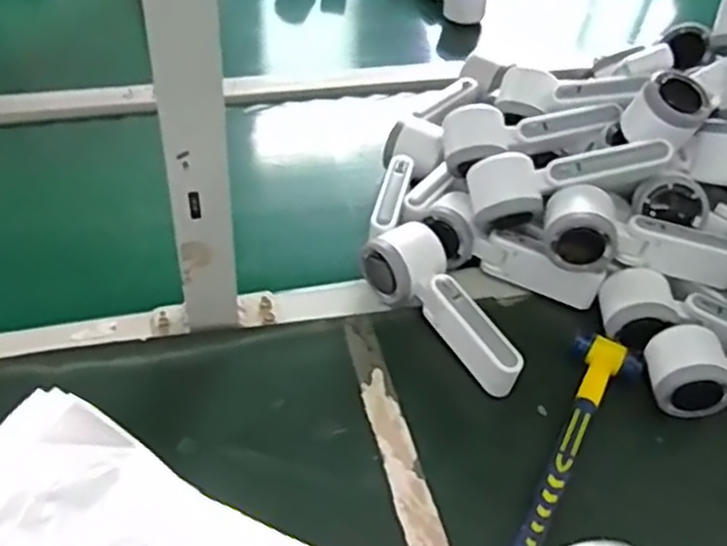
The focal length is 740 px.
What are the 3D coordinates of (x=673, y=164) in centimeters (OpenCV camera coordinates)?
(28.4, -9.9, 68.0)

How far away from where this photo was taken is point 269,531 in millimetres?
463

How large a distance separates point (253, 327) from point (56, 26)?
0.777 metres

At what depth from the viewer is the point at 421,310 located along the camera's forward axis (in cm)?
63.0

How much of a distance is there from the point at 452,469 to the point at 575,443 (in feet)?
0.300

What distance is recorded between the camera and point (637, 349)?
0.606 m

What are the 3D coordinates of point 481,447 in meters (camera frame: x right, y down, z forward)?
(0.090, 0.132, 0.564)

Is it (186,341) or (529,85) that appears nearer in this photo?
(186,341)

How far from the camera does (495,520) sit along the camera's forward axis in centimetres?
52.4

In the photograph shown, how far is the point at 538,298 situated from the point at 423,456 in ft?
0.651

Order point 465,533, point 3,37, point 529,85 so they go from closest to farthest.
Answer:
point 465,533, point 529,85, point 3,37

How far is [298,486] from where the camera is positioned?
1.724ft

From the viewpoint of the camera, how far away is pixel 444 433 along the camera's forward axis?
56.9 centimetres

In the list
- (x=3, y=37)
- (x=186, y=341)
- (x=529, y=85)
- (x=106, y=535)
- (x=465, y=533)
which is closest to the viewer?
(x=106, y=535)

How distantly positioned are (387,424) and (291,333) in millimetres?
109

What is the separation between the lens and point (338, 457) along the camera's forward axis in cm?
54.2

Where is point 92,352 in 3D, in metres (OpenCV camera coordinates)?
(-0.206, 0.061, 0.564)

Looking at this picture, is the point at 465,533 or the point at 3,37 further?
the point at 3,37

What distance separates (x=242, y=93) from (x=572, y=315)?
0.447 meters

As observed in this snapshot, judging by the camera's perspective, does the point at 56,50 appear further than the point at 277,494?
Yes

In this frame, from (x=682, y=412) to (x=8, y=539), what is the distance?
0.478 m

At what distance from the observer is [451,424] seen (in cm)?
57.5

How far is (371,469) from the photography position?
0.538 metres
